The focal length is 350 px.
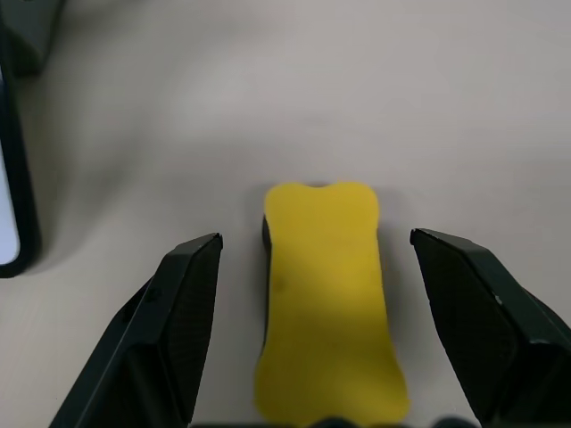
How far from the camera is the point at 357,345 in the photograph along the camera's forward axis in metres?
0.10

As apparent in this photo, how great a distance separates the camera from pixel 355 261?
0.353 ft

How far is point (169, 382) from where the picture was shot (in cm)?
6.4

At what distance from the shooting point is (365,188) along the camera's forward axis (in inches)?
4.73

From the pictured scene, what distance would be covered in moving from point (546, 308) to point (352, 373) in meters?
0.05

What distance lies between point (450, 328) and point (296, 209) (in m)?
0.06

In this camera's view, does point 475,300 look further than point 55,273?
No

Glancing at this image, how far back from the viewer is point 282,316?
99 millimetres

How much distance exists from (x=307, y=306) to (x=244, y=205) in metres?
0.05

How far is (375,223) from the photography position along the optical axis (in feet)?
0.38

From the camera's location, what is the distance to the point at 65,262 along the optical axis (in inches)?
4.95

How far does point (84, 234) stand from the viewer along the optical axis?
0.13 meters

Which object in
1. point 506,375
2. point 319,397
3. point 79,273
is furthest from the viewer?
point 79,273

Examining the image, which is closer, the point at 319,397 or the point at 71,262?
the point at 319,397

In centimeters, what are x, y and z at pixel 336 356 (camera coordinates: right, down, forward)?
(1.5, 3.8, 9.4)

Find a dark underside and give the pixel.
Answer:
(267, 239)

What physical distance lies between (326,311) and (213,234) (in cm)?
3.9

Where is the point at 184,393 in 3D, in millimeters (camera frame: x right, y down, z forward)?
(-19, 35, 68)
